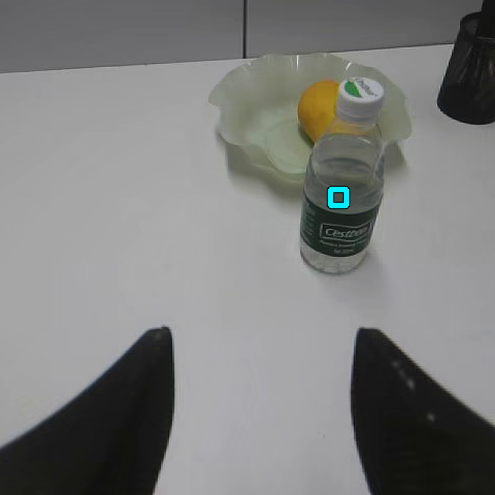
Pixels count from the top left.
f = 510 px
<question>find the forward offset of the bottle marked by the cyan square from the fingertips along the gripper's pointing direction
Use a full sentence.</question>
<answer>Along the gripper's pointing direction, the bottle marked by the cyan square lies ahead of the fingertips by 26.4 centimetres.</answer>
